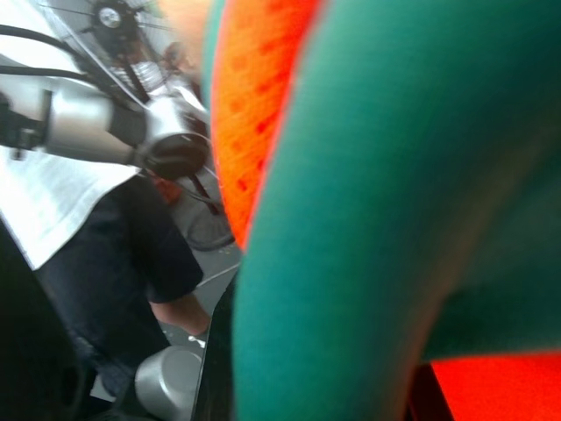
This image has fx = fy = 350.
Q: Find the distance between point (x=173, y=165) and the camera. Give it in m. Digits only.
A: 0.339
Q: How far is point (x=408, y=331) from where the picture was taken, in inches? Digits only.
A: 2.6
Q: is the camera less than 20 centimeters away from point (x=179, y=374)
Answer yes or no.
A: No.
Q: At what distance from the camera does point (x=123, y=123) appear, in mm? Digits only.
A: 320
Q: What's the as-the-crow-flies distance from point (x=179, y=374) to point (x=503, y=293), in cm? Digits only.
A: 39.8
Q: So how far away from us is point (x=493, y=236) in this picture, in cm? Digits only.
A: 6.6
